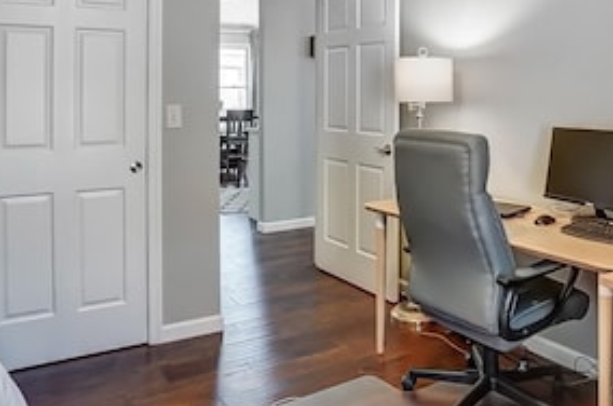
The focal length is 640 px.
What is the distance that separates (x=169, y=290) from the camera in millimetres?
3472

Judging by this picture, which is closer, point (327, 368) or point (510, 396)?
point (510, 396)

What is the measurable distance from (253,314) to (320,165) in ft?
3.80

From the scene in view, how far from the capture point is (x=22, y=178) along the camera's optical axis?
3118 millimetres

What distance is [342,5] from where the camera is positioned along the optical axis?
161 inches

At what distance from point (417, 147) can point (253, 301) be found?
204 centimetres

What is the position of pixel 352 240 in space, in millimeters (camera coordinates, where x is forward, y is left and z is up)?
(4234, -322, -228)

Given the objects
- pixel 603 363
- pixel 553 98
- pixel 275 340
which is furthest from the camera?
pixel 275 340

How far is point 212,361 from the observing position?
127 inches

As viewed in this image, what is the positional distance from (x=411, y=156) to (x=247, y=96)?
844 cm

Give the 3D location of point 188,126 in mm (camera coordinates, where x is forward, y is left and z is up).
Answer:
(3372, 594, 413)

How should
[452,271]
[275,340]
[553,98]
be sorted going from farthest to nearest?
[275,340]
[553,98]
[452,271]

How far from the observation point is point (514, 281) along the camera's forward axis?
7.26ft

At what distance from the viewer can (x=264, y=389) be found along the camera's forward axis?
290cm

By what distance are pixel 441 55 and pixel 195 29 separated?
1376mm

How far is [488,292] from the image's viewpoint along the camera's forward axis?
2262 millimetres

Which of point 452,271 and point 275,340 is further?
point 275,340

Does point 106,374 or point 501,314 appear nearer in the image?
point 501,314

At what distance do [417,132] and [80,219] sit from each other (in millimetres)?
1770

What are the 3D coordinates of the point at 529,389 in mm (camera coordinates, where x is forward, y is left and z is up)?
(2814, -980, -795)

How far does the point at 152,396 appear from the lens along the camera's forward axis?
9.56 ft

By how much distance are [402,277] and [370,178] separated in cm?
63

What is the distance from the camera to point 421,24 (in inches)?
144
